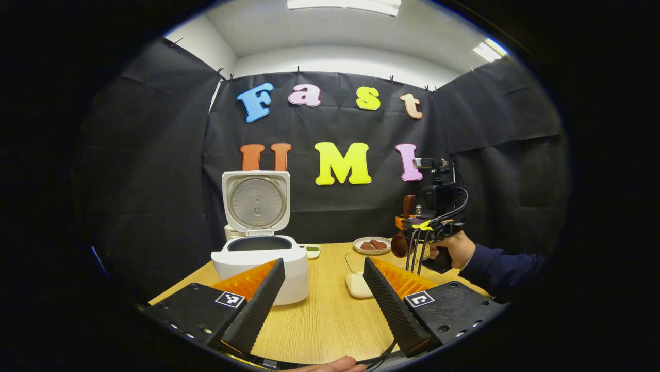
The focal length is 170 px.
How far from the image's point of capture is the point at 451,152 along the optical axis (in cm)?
89.4

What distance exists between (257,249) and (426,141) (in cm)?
117.0

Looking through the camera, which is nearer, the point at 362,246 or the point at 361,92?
the point at 362,246

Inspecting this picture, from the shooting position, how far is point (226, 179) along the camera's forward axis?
448 mm

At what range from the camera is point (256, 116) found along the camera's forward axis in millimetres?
909

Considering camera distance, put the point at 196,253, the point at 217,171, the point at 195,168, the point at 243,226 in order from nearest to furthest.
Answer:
the point at 243,226 < the point at 196,253 < the point at 195,168 < the point at 217,171

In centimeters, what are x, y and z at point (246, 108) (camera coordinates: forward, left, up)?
(89.5, 56.3, 61.2)

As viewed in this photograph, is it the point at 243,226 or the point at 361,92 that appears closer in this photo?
the point at 243,226

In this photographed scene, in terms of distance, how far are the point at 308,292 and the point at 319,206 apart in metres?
0.620

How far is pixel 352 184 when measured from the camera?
96.0cm

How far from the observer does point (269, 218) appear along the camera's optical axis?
1.792ft

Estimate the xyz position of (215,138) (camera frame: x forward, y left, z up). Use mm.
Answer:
(819, 722, 361)

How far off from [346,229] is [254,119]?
0.974 metres

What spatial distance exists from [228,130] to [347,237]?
1067 mm

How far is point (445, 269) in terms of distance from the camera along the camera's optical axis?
9.71 inches

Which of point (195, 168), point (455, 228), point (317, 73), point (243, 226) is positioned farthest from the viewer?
point (317, 73)

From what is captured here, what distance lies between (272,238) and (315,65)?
4.581ft

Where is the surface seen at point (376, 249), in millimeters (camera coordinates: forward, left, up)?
(674, -213, -309)

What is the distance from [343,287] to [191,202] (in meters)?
0.881

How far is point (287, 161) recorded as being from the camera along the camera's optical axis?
933 mm

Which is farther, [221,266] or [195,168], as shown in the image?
[195,168]

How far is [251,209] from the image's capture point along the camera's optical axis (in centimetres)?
51.7

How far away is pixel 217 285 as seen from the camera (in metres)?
0.074
